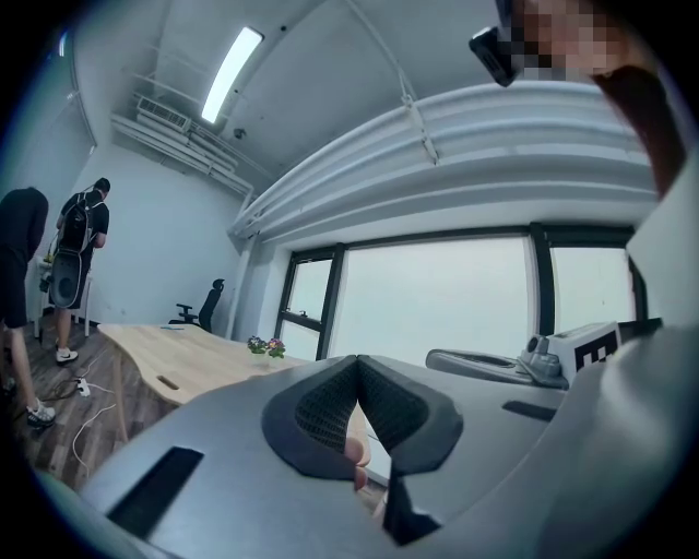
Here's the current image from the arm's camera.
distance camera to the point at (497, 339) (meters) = 0.847
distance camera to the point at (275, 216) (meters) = 1.679
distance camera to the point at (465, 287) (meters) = 1.050
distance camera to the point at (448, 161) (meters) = 0.777
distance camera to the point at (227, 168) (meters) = 1.911
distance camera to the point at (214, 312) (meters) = 2.241
